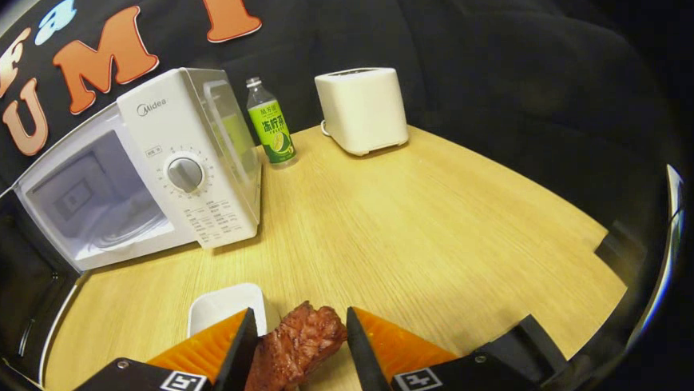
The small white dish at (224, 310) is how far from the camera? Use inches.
7.1 in.

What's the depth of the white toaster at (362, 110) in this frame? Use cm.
39.7 cm.

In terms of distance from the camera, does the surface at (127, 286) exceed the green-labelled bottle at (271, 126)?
No.

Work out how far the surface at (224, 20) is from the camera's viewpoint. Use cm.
47.1 cm.

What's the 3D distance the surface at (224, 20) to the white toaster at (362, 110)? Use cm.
52.1 cm.

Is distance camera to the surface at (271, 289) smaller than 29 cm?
Yes.

